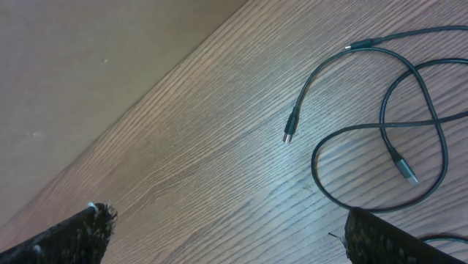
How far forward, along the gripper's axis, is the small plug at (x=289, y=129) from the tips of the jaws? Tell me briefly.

Around 228 millimetres to go.

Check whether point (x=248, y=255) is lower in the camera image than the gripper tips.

Yes.

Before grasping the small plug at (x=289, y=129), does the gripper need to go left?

No

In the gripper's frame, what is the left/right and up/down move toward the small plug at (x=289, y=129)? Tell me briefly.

Go 79 millimetres right and 63 millimetres down.

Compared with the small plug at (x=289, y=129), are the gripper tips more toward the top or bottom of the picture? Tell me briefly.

The gripper tips are nearer the bottom of the picture than the small plug at (x=289, y=129).

